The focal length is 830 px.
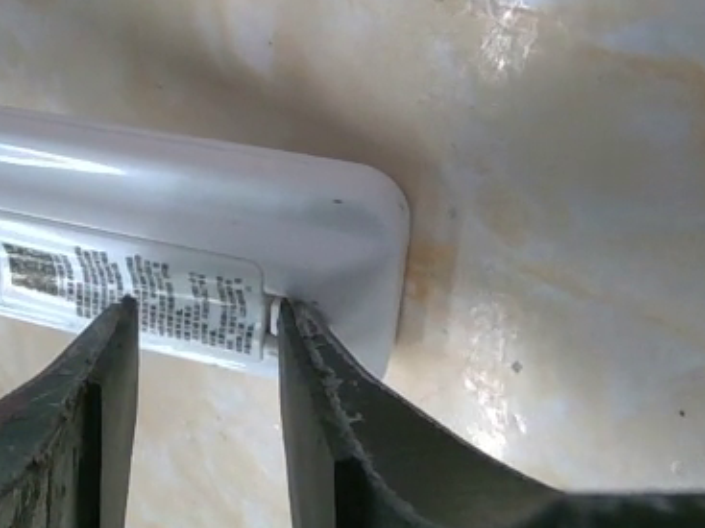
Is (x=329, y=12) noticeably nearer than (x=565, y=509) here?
No

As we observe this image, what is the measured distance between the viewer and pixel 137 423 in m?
0.285

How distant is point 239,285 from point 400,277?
0.028 m

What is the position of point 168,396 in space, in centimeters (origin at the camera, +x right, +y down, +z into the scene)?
(-5.8, 4.1, 25.8)

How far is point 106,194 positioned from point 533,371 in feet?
0.267

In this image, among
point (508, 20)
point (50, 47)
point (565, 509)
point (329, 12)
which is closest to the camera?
point (565, 509)

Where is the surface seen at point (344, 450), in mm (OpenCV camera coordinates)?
(-1, 19, 86)

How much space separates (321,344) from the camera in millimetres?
121

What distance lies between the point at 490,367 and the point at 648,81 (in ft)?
0.207

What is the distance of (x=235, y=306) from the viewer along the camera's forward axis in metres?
0.150

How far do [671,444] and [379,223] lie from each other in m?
0.057

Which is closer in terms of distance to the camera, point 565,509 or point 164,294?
point 565,509

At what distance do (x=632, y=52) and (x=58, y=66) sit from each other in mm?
153

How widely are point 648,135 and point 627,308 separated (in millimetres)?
29

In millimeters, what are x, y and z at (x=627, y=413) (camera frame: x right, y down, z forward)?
(43, 24, 143)

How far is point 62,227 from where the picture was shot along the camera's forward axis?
0.150 metres

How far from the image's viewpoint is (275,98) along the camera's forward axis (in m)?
0.161

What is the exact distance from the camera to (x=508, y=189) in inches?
5.37

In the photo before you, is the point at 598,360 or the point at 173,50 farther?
the point at 173,50

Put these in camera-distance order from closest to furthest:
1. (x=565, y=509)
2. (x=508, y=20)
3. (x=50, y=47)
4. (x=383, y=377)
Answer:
(x=565, y=509) → (x=508, y=20) → (x=383, y=377) → (x=50, y=47)

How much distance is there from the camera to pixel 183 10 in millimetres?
167

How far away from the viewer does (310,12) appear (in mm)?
146

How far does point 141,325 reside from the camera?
156 millimetres
